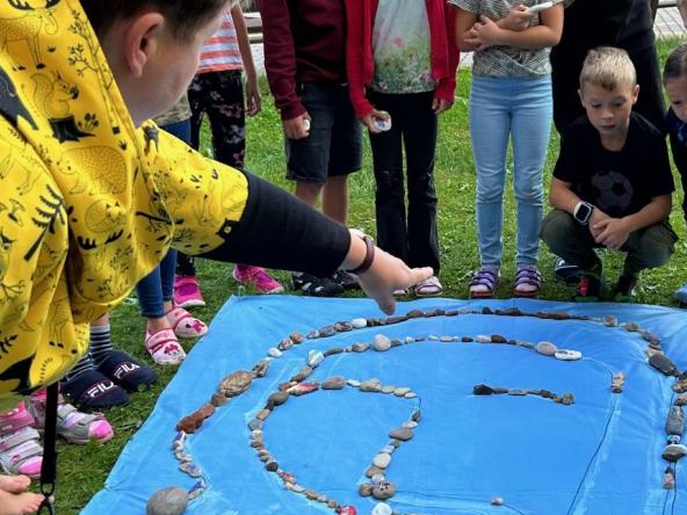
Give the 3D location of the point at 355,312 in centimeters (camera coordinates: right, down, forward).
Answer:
(5, 24, 434)

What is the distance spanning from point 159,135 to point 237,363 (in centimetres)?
238

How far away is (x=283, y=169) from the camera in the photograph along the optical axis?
21.1ft

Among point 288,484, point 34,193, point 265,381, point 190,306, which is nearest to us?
point 34,193

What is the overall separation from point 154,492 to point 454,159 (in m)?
3.87

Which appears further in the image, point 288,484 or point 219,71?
point 219,71

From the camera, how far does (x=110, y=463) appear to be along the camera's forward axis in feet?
11.3

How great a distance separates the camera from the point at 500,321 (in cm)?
419

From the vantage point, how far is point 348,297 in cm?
458

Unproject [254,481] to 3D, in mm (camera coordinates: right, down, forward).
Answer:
(-282, 718, 3204)

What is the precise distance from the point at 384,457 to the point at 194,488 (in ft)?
2.01

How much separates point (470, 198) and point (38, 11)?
15.6ft

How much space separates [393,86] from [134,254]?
322 cm

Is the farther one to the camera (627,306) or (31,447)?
(627,306)

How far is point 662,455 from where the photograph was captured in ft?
10.4

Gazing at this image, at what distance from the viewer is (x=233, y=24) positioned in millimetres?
4552

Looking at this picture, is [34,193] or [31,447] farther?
[31,447]

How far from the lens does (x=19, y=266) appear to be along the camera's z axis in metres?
1.12

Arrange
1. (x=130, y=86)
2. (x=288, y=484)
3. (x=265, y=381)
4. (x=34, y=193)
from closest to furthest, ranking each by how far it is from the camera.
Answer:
(x=34, y=193), (x=130, y=86), (x=288, y=484), (x=265, y=381)

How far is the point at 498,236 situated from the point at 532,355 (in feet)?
2.88

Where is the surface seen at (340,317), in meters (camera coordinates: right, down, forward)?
(-0.01, 0.26, 4.31)

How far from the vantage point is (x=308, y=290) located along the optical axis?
15.3ft

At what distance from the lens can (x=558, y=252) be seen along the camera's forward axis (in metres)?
4.45
